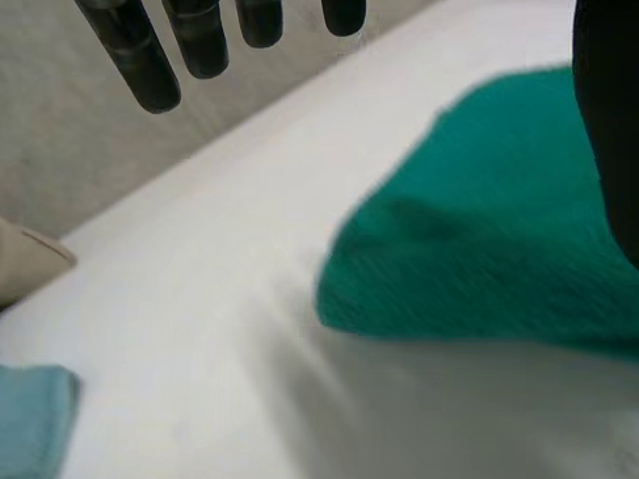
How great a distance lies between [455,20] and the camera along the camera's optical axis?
0.63 meters

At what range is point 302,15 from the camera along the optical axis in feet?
2.39

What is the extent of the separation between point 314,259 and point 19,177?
1.662ft

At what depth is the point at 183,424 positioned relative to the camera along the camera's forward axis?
25.2cm

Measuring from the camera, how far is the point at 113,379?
31.7cm

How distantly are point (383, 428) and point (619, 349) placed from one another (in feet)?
0.29

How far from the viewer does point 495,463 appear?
15.9cm

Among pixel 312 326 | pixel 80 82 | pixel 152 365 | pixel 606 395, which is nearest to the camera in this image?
pixel 606 395

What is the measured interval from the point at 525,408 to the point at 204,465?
5.34 inches

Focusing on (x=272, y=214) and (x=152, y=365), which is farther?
(x=272, y=214)

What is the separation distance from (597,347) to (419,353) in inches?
2.73

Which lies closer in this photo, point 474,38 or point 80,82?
point 474,38

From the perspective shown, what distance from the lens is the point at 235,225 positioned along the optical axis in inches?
16.54

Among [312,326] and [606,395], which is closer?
[606,395]

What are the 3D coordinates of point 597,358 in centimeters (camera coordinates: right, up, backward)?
(9.5, -4.1, -16.9)

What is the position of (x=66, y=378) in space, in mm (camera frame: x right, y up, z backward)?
(-150, -83, -319)

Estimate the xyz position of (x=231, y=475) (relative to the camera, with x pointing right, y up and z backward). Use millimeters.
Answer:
(-35, -95, -211)

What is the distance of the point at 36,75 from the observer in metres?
0.63

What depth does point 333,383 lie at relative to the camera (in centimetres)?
22.3

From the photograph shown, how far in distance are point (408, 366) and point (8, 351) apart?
36.7 centimetres

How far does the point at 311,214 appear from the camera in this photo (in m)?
0.37

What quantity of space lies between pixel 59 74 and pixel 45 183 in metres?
0.14

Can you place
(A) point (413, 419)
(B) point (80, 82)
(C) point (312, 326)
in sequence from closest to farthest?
(A) point (413, 419) < (C) point (312, 326) < (B) point (80, 82)
